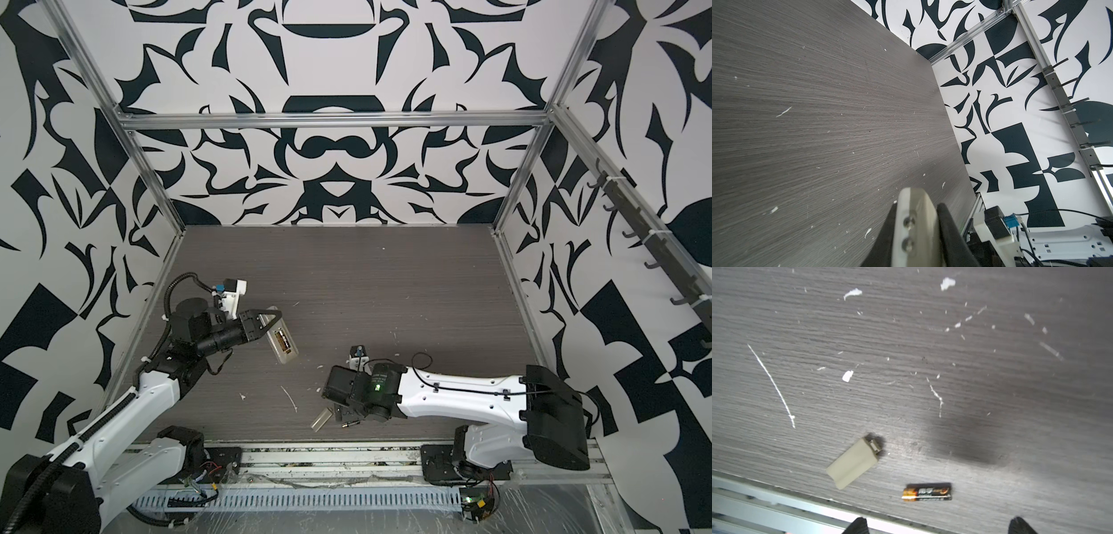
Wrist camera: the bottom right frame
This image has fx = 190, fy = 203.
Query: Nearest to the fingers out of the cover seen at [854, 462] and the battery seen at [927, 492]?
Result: The battery.
